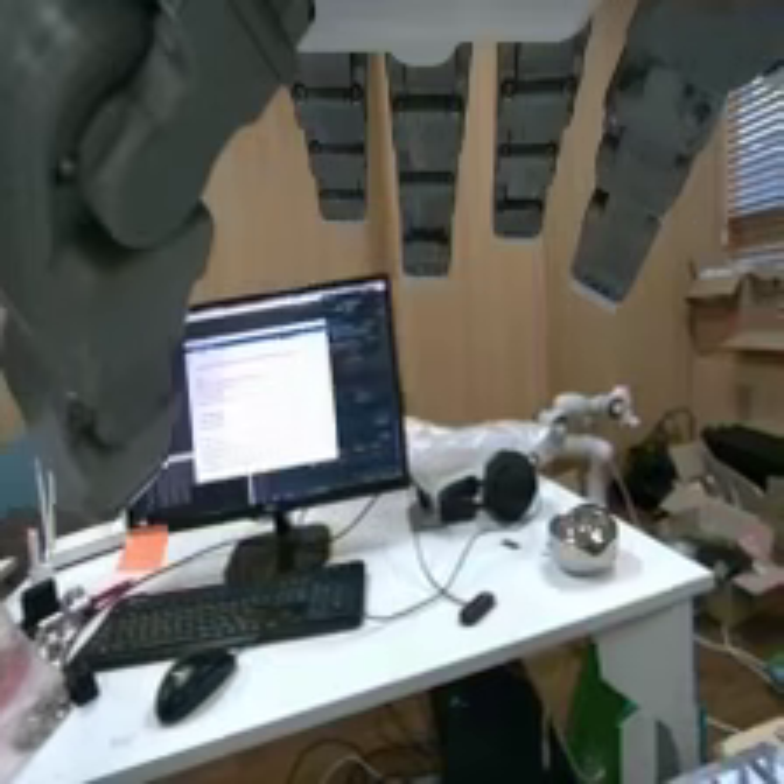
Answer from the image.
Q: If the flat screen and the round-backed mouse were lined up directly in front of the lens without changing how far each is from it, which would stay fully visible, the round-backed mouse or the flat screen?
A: the round-backed mouse
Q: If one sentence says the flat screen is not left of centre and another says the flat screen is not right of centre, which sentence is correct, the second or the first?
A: the second
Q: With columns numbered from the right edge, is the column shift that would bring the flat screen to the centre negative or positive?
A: negative
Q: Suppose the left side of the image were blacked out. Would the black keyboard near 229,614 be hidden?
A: yes
